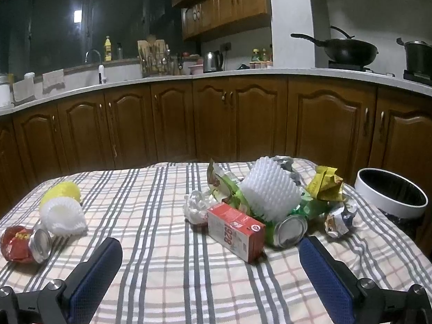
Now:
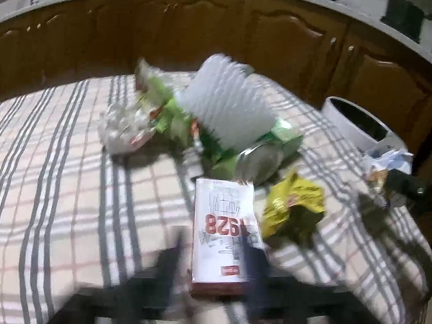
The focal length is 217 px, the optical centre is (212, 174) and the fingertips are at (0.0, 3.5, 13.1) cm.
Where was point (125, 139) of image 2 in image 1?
[202, 214]
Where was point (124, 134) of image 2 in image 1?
[201, 211]
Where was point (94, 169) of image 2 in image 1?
[180, 233]
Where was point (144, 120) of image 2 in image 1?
[215, 202]
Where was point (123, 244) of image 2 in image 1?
[200, 277]
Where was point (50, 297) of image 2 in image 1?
[143, 303]
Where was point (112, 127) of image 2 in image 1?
[193, 206]
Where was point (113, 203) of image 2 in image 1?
[194, 254]
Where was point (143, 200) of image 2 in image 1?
[214, 253]
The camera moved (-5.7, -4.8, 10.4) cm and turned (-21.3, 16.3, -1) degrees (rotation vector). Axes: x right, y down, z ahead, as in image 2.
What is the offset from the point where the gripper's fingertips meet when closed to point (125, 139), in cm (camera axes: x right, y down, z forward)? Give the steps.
Match in image 1: (202, 214)
Lens distortion: too large to triangulate
Depth by eye ≈ 21.0 cm
Right of the camera ≈ -9.1 cm
Down from the camera ≈ -3.6 cm
Offset = (right, down, depth) - fingertips = (-9.1, -3.6, 21.0) - (0.0, 3.5, 13.1) = (-9.1, -7.1, 7.9) cm
If I closed now, would that point be between the fingertips? no
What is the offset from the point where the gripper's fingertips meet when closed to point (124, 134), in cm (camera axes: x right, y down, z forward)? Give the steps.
Match in image 1: (201, 211)
Lens distortion: too large to triangulate
Depth by eye ≈ 20.9 cm
Right of the camera ≈ -9.1 cm
Down from the camera ≈ -4.1 cm
Offset = (right, down, depth) - fingertips = (-9.1, -4.1, 20.9) - (0.0, 3.5, 13.1) = (-9.1, -7.6, 7.8) cm
If I closed now, would that point be between the fingertips? no
